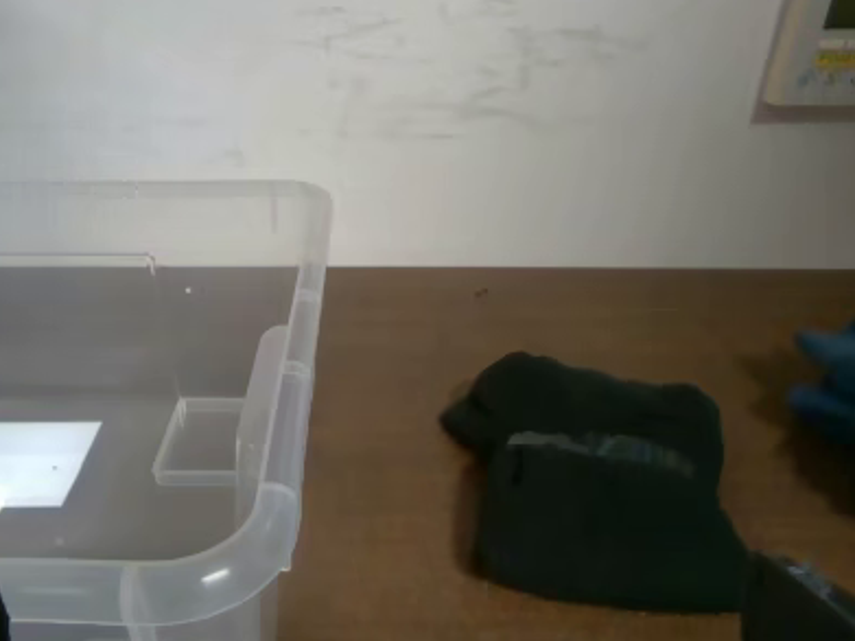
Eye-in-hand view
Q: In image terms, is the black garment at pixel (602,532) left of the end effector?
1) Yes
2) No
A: 2) No
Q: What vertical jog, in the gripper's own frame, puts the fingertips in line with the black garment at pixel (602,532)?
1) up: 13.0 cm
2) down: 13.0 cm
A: 2) down: 13.0 cm
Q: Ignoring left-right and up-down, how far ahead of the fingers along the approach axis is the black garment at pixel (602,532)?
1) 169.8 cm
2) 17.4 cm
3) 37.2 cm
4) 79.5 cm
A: 2) 17.4 cm
